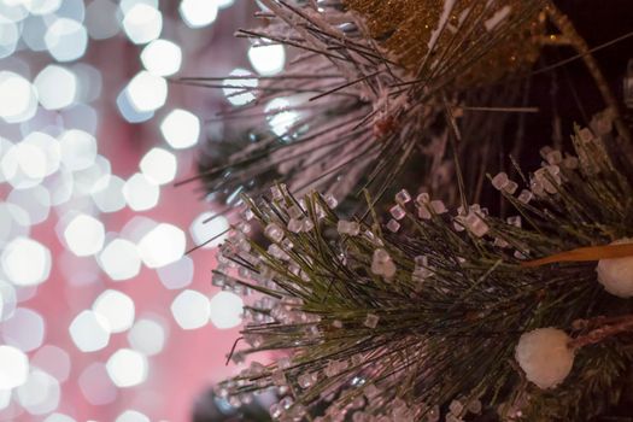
I need the width of the white pom pom ball @ <545, 356>. Give it in millimeters. No need to be exact. Number only.

15

